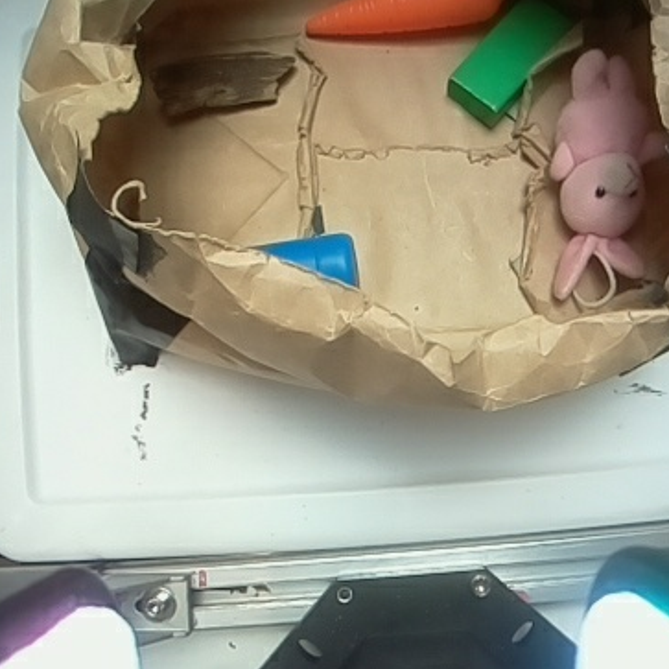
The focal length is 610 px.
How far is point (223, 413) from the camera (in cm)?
27.7
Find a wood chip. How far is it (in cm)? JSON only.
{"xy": [220, 83], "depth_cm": 28.5}
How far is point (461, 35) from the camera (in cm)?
29.4
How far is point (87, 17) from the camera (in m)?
0.195
